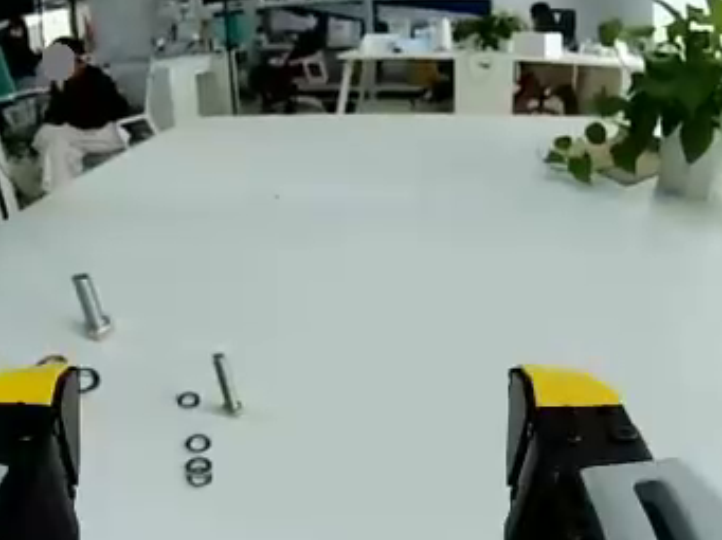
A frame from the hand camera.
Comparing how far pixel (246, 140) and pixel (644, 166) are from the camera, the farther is pixel (246, 140).
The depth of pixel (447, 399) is 36 centimetres.
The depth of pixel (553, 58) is 284 centimetres.
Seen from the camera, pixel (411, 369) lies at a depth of 39 centimetres.
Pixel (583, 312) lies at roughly 44 centimetres from the camera.
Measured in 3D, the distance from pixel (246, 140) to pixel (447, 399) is 87 centimetres.
